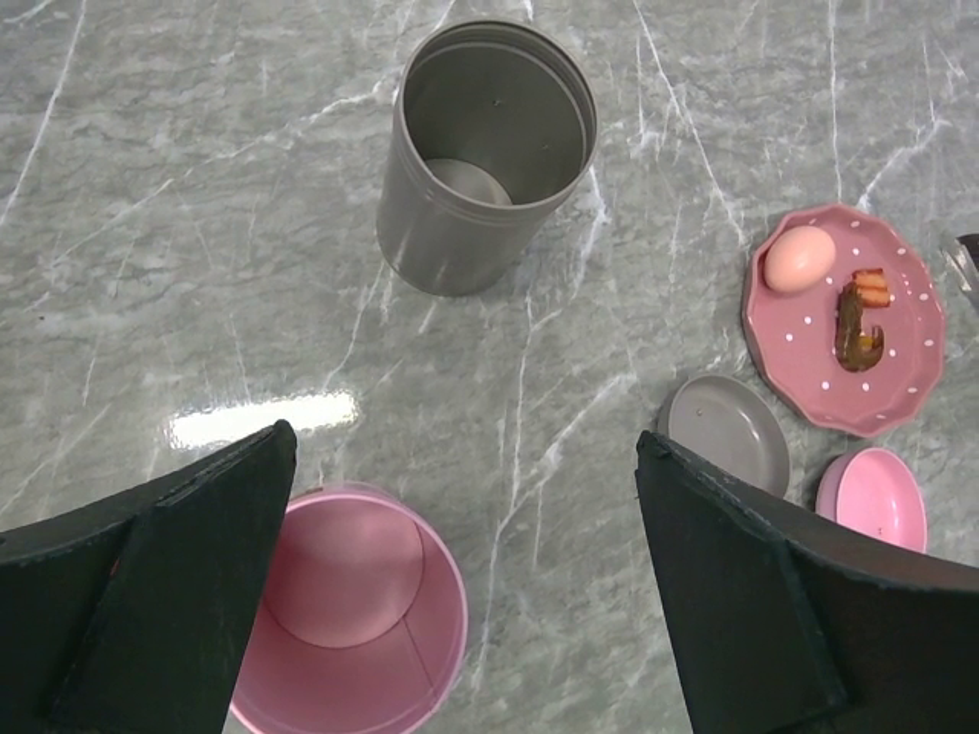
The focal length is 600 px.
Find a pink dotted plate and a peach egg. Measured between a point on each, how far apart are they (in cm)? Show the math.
Pink dotted plate: at (811, 375), depth ≈ 49.1 cm
Peach egg: at (799, 257), depth ≈ 46.4 cm
Gap in the image plane ≈ 9.5 cm
Depth gap = 49.1 − 46.4 = 2.7 cm
Total distance = √(gap in the image plane² + depth gap²) = √(9.5² + 2.7²) = 9.9 cm
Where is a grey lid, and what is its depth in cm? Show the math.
Position in the image: (722, 436)
Opposite edges: (675, 393), (789, 460)
Apparent span = √((789 − 675)² + (460 − 393)²) = 132 px
Physical span ≈ 10.1 cm
Distance from the camera = focal length × physical span / apparent span = 600 × 10.1 / 132 = 45.9 cm
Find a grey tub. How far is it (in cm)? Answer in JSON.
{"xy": [482, 153], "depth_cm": 42.4}
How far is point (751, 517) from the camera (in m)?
0.089
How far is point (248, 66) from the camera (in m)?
0.429
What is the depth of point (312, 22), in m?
0.445
